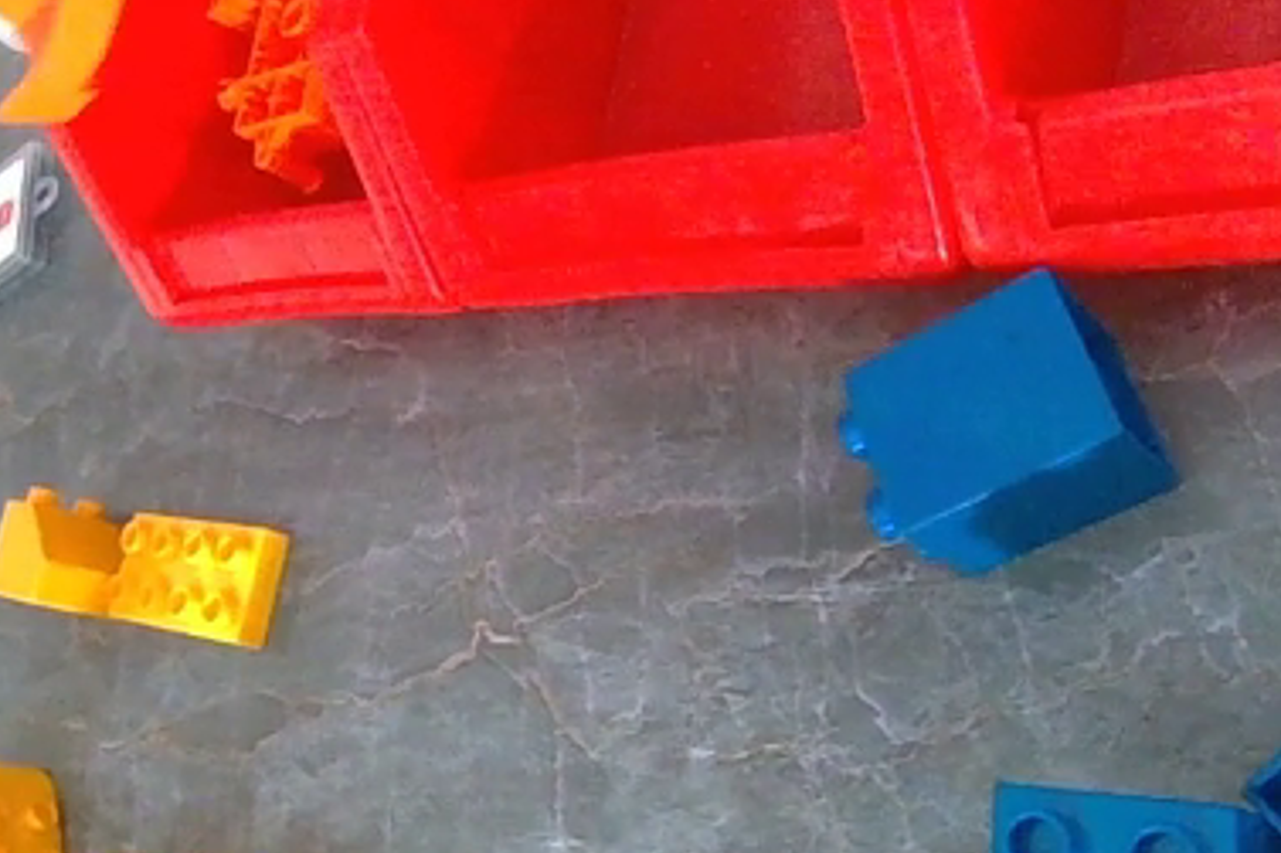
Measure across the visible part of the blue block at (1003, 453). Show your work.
True size ≈ 4.3 cm
Opposite edges: (938, 322), (1049, 544)
Size in the image = √((1049 − 938)² + (544 − 322)²) = 248 px
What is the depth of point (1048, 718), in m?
0.222
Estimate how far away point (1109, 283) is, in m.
0.236
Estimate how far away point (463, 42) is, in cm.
28.7
